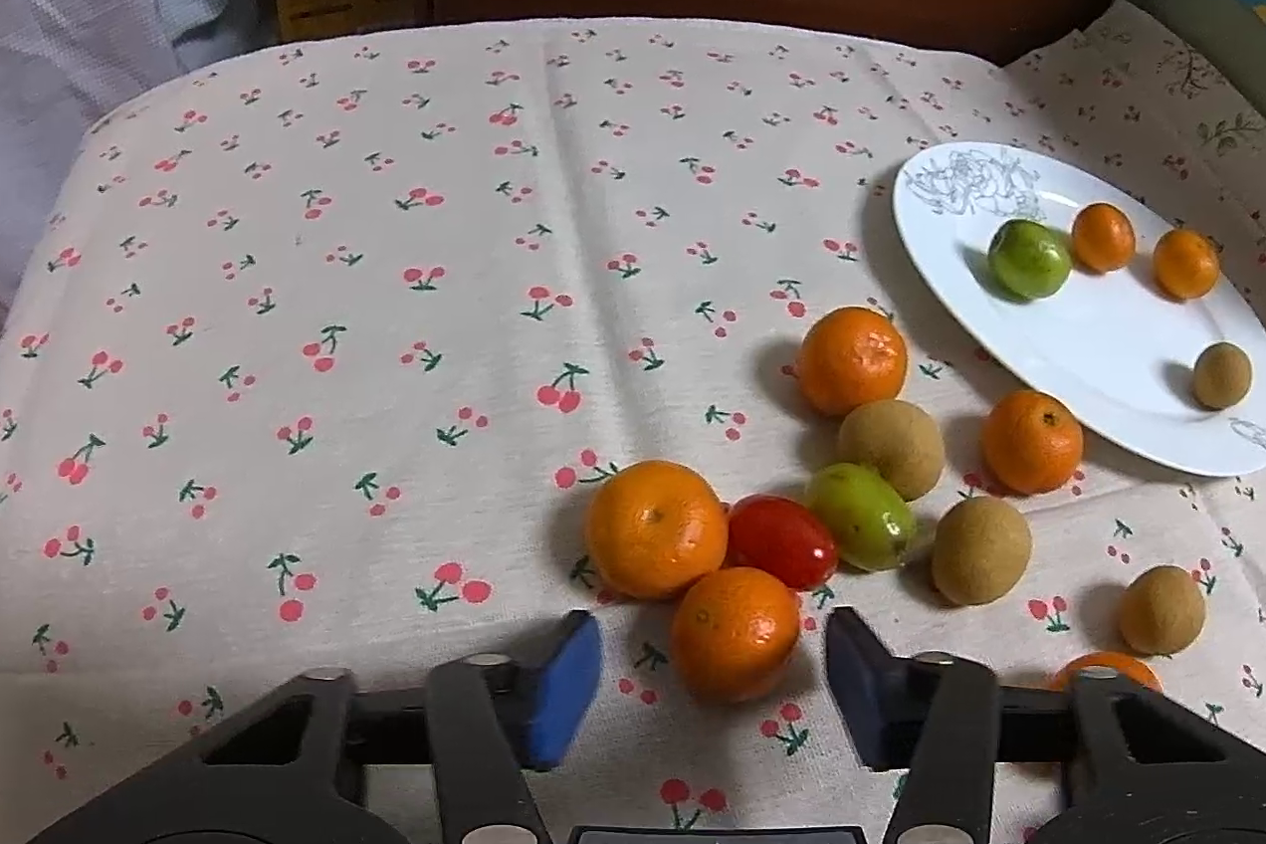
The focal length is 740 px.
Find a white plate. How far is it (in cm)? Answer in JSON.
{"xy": [1107, 346], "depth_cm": 26.6}
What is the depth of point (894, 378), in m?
0.209
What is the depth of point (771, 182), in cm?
29.1
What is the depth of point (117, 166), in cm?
23.3
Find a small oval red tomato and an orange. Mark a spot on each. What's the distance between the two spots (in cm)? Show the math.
Small oval red tomato: at (775, 534), depth ~ 17.2 cm
Orange: at (654, 526), depth ~ 16.1 cm
Difference in the image plane ~ 2.8 cm
Depth difference = 17.2 - 16.1 = 1.1 cm
Distance = sqrt(difference in the image plane**2 + depth difference**2) = sqrt(2.8**2 + 1.1**2) = 3.0 cm
